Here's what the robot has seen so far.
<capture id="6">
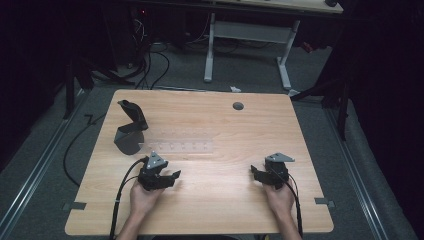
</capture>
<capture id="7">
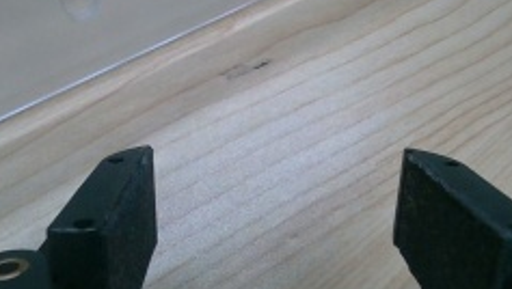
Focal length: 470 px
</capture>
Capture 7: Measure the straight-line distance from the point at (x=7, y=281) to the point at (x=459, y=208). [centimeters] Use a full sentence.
A straight line from the point at (x=7, y=281) to the point at (x=459, y=208) would be 7.6 cm long.
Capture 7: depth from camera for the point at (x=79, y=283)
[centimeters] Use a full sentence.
From the lens, the point at (x=79, y=283) is about 7.5 cm away.
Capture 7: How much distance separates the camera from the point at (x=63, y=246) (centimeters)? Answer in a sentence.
The distance from the camera to the point at (x=63, y=246) comes out to 7.3 cm.
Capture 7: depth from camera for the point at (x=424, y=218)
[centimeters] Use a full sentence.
The estimated depth of the point at (x=424, y=218) from the camera is 9.8 cm.
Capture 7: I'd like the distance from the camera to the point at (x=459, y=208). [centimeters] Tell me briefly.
The depth of the point at (x=459, y=208) is 8.6 cm.
